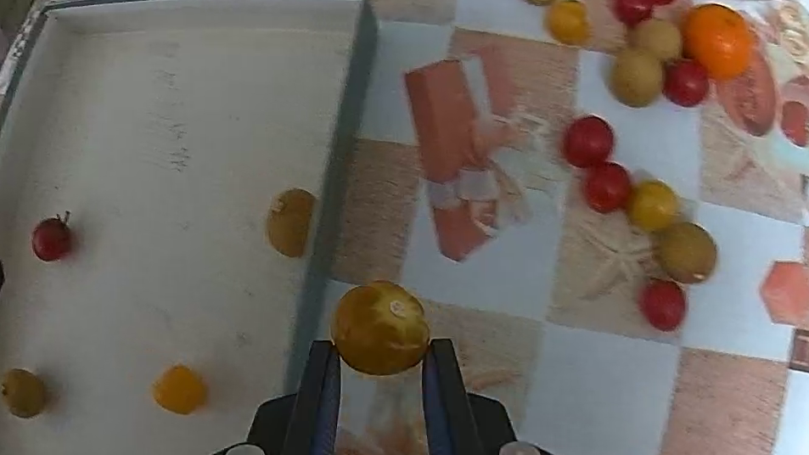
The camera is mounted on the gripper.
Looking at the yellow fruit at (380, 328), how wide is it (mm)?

23 mm

